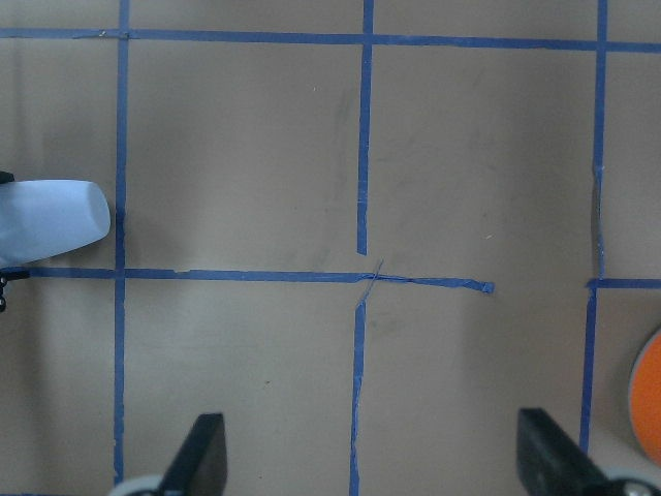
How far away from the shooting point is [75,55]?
47.5cm

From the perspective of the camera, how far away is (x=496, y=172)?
484 millimetres

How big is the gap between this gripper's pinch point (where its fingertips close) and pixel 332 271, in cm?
32.9

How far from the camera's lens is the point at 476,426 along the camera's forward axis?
0.50 meters

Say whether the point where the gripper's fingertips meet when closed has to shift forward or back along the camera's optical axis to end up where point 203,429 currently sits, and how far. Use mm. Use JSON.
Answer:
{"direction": "back", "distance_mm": 27}

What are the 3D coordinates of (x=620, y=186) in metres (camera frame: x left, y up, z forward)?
(-0.293, 0.064, 0.485)

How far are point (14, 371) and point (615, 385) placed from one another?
61.9 centimetres

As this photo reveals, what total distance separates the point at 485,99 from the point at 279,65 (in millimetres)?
209

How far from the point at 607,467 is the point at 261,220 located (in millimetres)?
443

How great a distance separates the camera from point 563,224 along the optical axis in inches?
19.16

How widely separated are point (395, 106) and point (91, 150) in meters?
0.31

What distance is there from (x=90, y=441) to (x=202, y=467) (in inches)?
17.90

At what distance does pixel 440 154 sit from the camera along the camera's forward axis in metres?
0.48

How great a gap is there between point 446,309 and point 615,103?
0.877 ft

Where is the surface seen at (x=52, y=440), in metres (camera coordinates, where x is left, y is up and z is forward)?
(0.289, -0.198, 0.494)

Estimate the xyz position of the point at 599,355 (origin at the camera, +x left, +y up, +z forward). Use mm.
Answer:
(-276, -110, 493)

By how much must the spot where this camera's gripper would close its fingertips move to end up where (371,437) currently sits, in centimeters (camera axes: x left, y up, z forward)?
(-2.9, -13.6, 33.5)

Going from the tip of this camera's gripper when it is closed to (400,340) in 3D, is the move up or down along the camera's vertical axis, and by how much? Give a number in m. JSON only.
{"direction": "down", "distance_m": 0.035}

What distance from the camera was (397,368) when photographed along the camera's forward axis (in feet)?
1.62

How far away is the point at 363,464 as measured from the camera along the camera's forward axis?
0.50 meters

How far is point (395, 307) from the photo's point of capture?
19.28 inches

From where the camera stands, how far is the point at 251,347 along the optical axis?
0.49m
